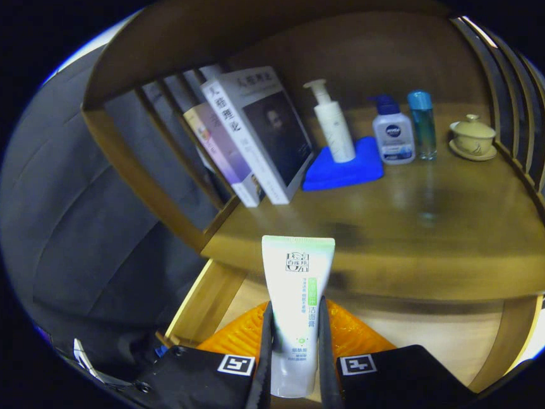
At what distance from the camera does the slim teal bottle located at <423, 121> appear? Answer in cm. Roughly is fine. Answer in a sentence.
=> The slim teal bottle located at <423, 121> is at a depth of 23 centimeters.
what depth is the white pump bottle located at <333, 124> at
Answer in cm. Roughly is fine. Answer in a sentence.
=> The distance from the camera to the white pump bottle located at <333, 124> is 31 centimeters.
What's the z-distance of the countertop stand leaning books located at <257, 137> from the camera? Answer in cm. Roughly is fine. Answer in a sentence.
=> The countertop stand leaning books located at <257, 137> lies at roughly 29 centimeters from the camera.
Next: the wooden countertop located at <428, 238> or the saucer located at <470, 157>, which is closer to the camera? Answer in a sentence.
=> Measured from the camera, the closer of the wooden countertop located at <428, 238> and the saucer located at <470, 157> is the wooden countertop.
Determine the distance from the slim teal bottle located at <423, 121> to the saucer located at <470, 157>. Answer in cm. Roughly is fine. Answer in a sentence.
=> A straight line from the slim teal bottle located at <423, 121> to the saucer located at <470, 157> would be 11 centimeters long.
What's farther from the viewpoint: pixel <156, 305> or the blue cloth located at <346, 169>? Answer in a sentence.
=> Looking at pixel <156, 305> and the blue cloth located at <346, 169>, the one further back is pixel <156, 305>.
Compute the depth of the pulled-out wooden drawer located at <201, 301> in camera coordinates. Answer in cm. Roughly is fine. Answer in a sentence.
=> From where the picture was taken, the pulled-out wooden drawer located at <201, 301> is about 32 centimeters away.
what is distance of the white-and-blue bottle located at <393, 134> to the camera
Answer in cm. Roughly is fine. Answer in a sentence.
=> From the lens, the white-and-blue bottle located at <393, 134> is about 26 centimeters away.
